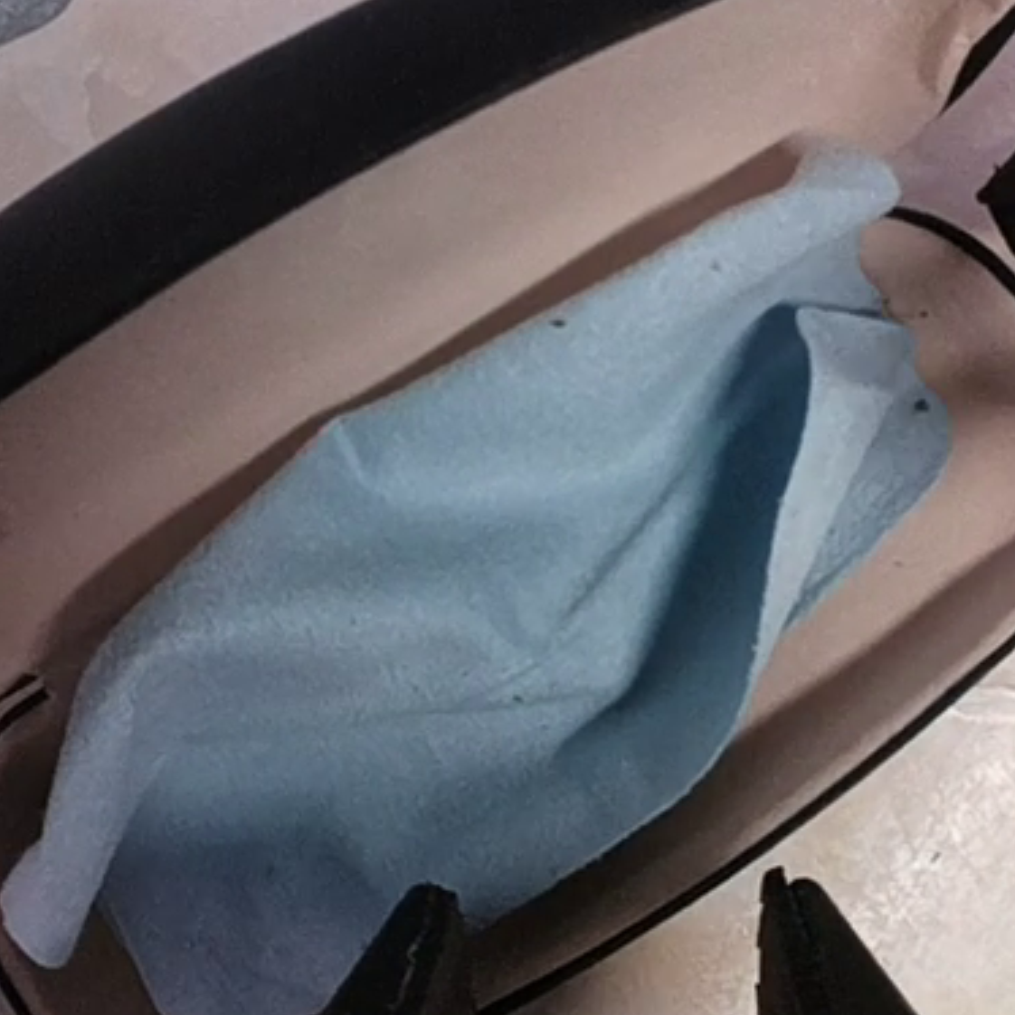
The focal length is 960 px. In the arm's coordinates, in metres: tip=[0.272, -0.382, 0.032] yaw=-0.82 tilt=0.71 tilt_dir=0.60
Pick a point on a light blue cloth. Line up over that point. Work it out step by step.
Light blue cloth: pixel (481, 630)
Where the gripper would land: (592, 886)
Error right in the image ≈ -0.014 m
Error up in the image ≈ 0.032 m
Image right, in the arm's axes = (cos(yaw), sin(yaw)) = (cos(-0.82), sin(-0.82)) = (0.682, -0.731)
Image up, in the arm's axes = (-sin(yaw), cos(yaw)) = (0.731, 0.682)
Move = error right × image right + error up × image up = -0.014 × (0.682, -0.731) + 0.032 × (0.731, 0.682) = (0.014, 0.032) m
Target = tip + move = (0.272, -0.382) + (0.014, 0.032) = (0.286, -0.350) m
Length of the move = √(0.014² + 0.032²) = 0.035 m
Already lined up (within 0.02 m)? 0.035 ≥ 0.02, so no
